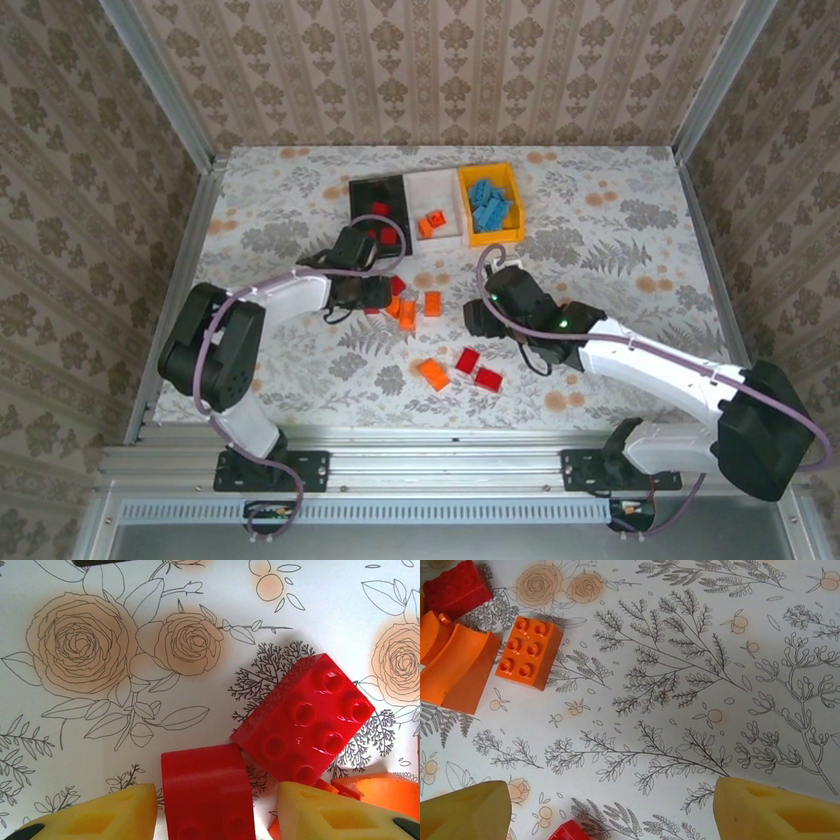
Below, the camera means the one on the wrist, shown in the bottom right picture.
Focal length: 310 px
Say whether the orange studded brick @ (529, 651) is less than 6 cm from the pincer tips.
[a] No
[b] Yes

[a]

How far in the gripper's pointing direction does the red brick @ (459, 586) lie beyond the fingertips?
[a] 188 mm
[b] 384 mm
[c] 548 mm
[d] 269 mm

[a]

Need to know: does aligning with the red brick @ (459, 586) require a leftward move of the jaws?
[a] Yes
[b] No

[a]

